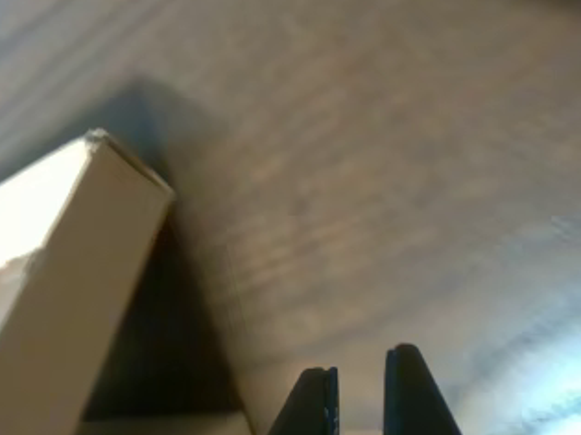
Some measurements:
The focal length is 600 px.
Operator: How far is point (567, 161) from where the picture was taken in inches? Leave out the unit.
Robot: 6.0
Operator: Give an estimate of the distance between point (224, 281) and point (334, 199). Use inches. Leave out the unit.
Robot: 2.7
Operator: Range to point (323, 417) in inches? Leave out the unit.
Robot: 2.9
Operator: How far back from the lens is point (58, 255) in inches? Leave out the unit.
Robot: 8.4
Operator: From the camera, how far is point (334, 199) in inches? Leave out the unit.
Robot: 8.1
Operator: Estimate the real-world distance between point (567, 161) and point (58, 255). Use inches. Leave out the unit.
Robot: 6.5
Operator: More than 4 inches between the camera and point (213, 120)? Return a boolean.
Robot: true
